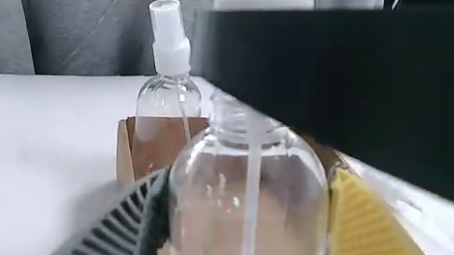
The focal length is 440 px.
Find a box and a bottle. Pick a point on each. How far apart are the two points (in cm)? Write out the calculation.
Box: pixel (129, 171), depth ~ 27.0 cm
Bottle: pixel (168, 98), depth ~ 27.5 cm
Offset across the image ~ 5.0 cm
Depth offset = 27.5 - 27.0 = 0.5 cm
Total distance = sqrt(offset across the image**2 + depth offset**2) = sqrt(5.0**2 + 0.5**2) = 5.0 cm
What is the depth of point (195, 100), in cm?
29.0
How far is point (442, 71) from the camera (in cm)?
5.4
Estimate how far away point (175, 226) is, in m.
0.114
